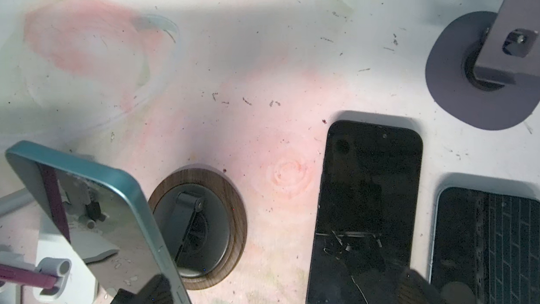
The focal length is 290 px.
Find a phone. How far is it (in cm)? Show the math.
Location: (362, 247)
Edge pixels: (315, 225), (412, 236)
Size in the image = sqrt((412 - 315)^2 + (236 - 225)^2) = 98 px
Physical size: about 7.2 cm
Depth = focal length * physical size / size in the image = 290 * 7.2 / 98 = 21.3 cm
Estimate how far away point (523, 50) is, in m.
0.17
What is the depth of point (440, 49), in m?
0.23
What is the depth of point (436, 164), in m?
0.23
